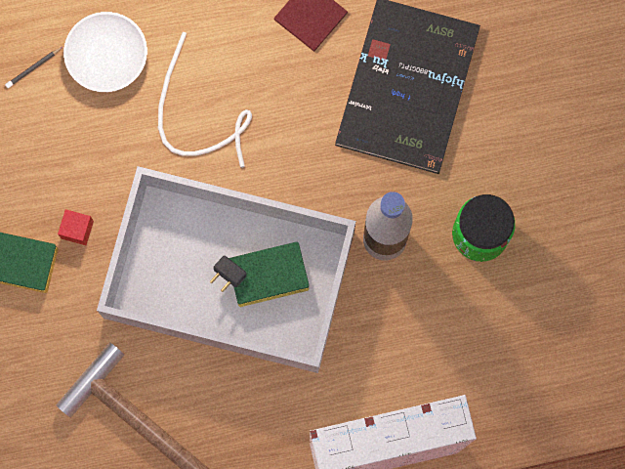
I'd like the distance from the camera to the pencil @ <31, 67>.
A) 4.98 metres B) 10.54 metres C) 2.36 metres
C
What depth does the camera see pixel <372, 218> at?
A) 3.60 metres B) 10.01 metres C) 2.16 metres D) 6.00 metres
C
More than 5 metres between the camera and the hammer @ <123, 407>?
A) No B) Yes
A
